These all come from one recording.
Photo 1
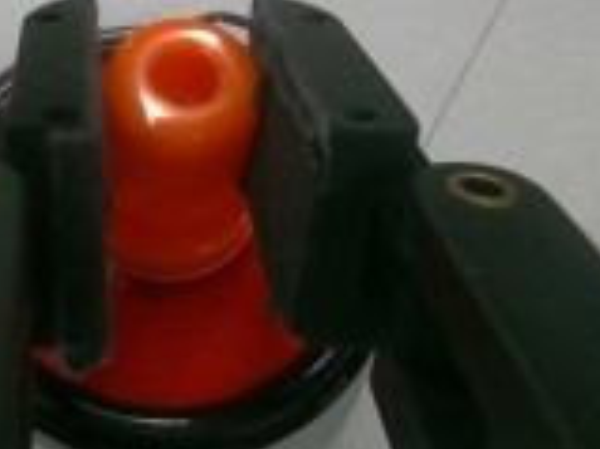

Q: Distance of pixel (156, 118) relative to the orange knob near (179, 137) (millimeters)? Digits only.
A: 3
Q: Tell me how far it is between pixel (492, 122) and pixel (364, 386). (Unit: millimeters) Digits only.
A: 56
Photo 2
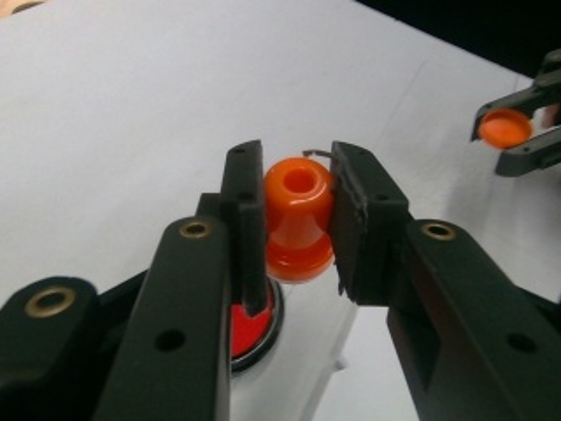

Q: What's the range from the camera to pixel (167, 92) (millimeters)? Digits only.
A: 277
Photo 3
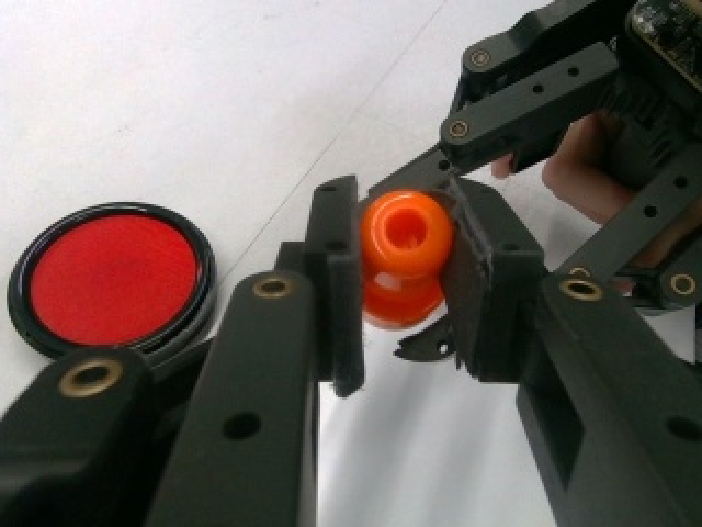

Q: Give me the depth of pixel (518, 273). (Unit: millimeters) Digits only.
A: 80
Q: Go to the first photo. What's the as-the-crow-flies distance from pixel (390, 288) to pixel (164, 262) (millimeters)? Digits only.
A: 33
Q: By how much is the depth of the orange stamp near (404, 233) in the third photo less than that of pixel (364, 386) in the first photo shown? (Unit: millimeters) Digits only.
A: 24
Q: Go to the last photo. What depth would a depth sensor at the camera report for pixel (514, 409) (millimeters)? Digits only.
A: 183
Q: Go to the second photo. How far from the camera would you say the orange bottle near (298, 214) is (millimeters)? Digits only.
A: 99
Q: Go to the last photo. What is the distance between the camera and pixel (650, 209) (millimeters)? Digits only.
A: 113
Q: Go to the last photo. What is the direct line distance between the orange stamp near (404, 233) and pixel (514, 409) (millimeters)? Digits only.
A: 115
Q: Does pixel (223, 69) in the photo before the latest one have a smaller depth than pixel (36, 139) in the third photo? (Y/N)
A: N
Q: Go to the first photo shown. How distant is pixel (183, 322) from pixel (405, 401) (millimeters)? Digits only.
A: 35
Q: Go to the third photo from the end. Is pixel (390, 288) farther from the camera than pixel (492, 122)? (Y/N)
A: N
